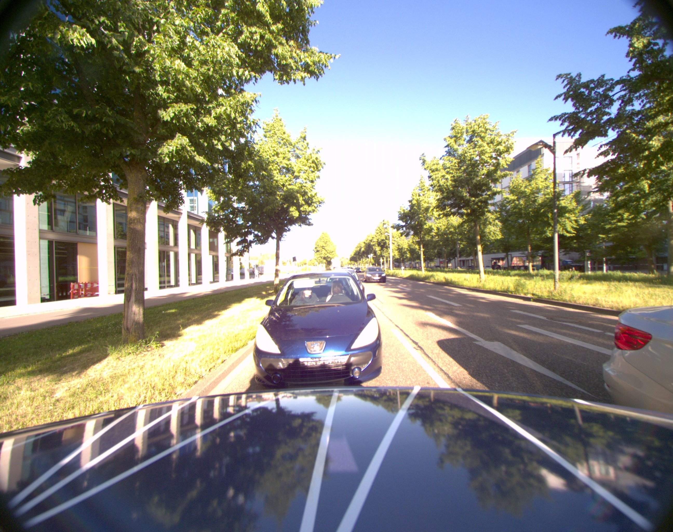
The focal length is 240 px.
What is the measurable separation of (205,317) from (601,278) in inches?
951

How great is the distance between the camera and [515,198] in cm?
2399

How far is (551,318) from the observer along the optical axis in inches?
274

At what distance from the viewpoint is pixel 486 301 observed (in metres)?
10.1

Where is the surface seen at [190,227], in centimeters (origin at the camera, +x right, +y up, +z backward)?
(-1729, 481, -2770)

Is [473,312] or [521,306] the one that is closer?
[473,312]

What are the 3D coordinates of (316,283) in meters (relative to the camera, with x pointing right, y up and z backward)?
(-0.41, -0.29, -4.47)

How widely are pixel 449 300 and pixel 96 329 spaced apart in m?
12.5

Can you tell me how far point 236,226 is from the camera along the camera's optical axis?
44.4ft

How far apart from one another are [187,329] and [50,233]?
1446cm

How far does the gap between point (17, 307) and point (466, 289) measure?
2242 cm

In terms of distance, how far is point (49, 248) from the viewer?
14.7 m

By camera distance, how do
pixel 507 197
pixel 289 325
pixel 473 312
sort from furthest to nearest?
pixel 507 197
pixel 473 312
pixel 289 325

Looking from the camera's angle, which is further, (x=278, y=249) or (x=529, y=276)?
(x=529, y=276)

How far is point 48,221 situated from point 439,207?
24758mm

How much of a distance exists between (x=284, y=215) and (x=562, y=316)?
13.0 m

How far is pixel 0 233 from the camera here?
11.4 metres

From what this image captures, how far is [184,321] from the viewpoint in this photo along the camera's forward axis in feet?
24.9

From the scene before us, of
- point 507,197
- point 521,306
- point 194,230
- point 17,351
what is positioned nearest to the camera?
point 17,351

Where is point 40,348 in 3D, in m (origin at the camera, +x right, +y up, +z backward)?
(-6.62, -1.78, -5.25)

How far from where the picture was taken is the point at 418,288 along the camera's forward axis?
16.2 metres

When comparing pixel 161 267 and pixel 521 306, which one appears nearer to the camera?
pixel 521 306

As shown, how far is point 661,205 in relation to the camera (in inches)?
580
